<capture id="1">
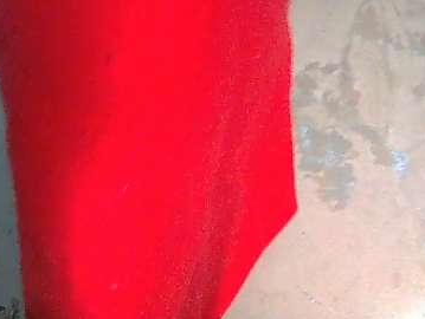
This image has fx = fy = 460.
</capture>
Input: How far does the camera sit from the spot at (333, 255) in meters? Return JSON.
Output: {"value_m": 0.284}
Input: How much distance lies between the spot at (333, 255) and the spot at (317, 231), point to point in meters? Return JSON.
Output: {"value_m": 0.018}
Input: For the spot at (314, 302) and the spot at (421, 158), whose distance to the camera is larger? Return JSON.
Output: {"value": "spot at (421, 158)"}
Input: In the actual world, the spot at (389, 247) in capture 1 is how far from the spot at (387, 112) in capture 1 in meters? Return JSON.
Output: {"value_m": 0.108}
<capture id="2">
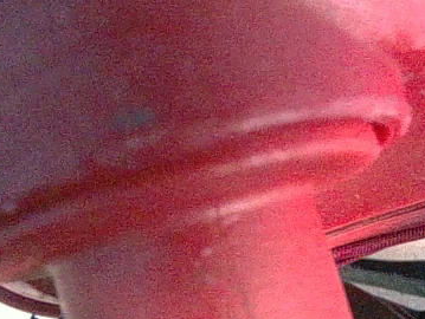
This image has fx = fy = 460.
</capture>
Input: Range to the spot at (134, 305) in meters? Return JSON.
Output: {"value_m": 0.051}
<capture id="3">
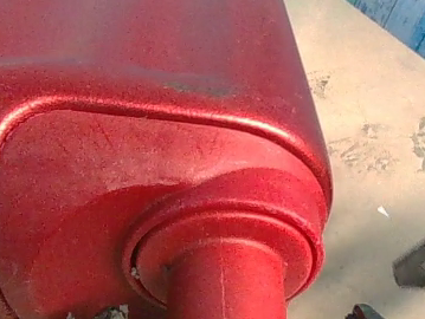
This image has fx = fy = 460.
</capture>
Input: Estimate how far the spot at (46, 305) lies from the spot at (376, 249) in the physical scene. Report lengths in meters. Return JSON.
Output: {"value_m": 0.379}
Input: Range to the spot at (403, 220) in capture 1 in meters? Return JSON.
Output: {"value_m": 0.297}
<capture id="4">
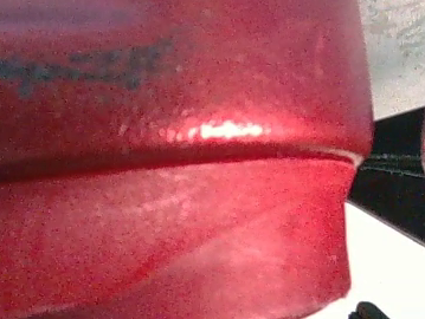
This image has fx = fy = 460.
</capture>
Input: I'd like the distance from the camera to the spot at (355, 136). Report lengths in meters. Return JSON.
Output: {"value_m": 0.072}
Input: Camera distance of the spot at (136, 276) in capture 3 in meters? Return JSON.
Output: {"value_m": 0.101}
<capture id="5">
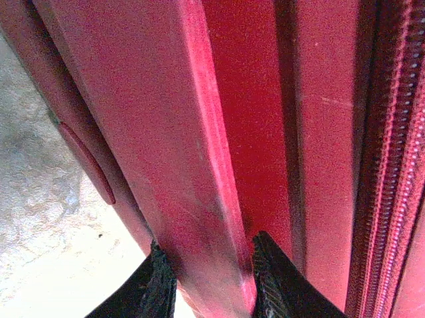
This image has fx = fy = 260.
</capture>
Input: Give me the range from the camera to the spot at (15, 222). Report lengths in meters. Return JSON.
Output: {"value_m": 0.100}
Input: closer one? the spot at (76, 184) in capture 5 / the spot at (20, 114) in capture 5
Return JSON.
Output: {"value": "spot at (20, 114) in capture 5"}
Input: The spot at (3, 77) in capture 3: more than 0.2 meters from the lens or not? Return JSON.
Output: {"value": false}
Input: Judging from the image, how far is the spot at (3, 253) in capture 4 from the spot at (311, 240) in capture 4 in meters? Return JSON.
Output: {"value_m": 0.044}
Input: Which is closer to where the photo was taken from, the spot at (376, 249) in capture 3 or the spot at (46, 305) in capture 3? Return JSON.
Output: {"value": "spot at (46, 305) in capture 3"}
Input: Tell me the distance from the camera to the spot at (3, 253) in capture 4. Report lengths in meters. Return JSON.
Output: {"value_m": 0.055}
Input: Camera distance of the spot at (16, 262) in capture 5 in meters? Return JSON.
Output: {"value_m": 0.100}
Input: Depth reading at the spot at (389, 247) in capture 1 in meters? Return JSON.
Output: {"value_m": 0.287}
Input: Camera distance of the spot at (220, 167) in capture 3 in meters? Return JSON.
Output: {"value_m": 0.091}
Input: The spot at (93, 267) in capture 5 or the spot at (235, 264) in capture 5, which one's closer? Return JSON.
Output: {"value": "spot at (235, 264) in capture 5"}
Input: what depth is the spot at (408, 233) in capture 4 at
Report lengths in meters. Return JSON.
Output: {"value_m": 0.125}
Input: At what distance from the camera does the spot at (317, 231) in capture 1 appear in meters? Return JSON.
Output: {"value_m": 0.292}
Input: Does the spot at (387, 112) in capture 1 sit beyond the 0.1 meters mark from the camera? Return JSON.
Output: {"value": true}
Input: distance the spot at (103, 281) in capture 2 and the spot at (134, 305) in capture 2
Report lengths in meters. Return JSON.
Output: {"value_m": 0.004}
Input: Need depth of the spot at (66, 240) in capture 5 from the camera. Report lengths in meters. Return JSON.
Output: {"value_m": 0.119}
